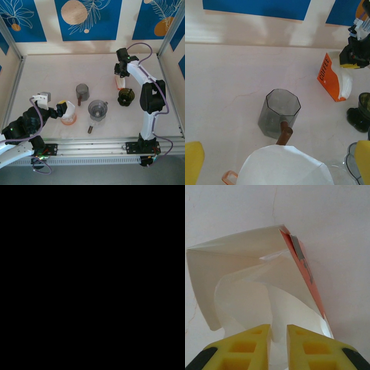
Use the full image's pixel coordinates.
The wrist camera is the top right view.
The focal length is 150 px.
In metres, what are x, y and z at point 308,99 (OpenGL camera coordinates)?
(0.105, -0.024, -0.516)

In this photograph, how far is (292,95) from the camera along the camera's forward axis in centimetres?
37.2

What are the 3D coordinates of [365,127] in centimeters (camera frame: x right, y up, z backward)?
(27.1, -10.8, -46.7)

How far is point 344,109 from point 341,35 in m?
0.502

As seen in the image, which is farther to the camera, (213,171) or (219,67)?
(219,67)

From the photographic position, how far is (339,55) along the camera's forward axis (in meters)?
0.517

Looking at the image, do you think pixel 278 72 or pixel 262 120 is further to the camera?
pixel 278 72

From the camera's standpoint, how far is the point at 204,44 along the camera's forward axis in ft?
1.958

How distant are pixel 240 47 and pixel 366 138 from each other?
57.1 cm

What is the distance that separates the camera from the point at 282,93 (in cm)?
38.1

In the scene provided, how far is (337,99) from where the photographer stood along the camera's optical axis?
1.753 feet

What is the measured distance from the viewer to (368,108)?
19.43 inches

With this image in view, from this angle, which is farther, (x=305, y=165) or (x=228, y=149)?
(x=228, y=149)

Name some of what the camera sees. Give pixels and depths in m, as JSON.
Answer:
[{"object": "grey cup", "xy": [279, 114], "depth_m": 0.322}, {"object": "open orange box", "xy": [327, 79], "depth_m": 0.550}]

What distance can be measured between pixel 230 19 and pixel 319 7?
0.389m

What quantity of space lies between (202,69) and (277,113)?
328 mm

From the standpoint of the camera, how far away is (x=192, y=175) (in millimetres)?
83

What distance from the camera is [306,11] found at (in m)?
0.664
